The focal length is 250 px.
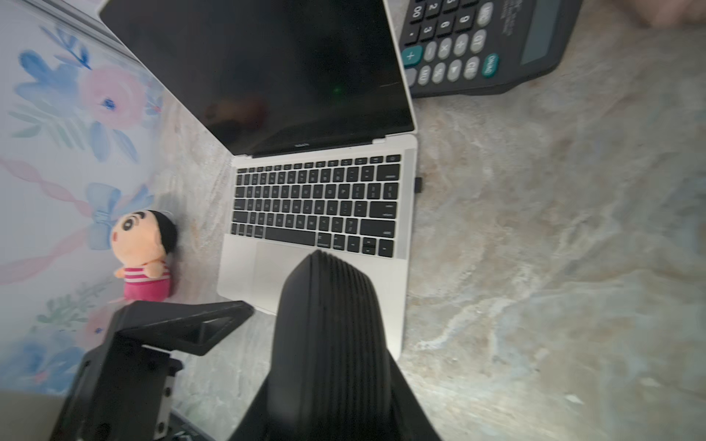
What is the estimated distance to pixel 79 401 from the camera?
137mm

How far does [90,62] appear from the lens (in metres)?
0.552

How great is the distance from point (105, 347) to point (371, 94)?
0.272 m

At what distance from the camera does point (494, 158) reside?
225mm

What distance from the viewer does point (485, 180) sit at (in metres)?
0.227

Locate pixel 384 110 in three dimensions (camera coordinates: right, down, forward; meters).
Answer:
(0.047, -0.106, 0.253)

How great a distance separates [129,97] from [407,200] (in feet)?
2.407

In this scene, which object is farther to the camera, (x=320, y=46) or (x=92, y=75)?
(x=92, y=75)

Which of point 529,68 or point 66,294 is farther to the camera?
point 66,294

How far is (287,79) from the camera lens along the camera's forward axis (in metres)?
0.254

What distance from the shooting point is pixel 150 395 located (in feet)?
0.531

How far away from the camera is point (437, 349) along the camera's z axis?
234 millimetres

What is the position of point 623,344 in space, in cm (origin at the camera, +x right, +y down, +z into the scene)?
(19.9, 8.0, 17.1)

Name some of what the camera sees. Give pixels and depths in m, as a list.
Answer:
- laptop (239, 262): 0.396 m
- wireless mouse receiver (418, 184): 0.257 m

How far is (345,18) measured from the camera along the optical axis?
0.190m

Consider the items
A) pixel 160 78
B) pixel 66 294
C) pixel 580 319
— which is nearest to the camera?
pixel 580 319

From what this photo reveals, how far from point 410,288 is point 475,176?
0.392 ft

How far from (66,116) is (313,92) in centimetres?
61.7
